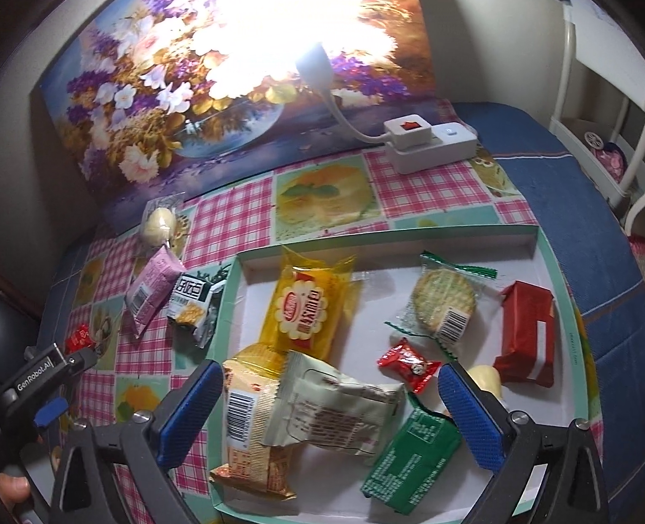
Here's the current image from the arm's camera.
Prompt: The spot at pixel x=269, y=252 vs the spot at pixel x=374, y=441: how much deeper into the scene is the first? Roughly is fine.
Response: 10 cm

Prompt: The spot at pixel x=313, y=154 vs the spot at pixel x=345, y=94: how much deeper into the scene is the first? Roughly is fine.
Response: 6 cm

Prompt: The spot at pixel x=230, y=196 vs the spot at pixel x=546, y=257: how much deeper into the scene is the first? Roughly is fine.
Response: 17 cm

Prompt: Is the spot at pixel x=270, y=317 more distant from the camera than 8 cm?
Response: yep

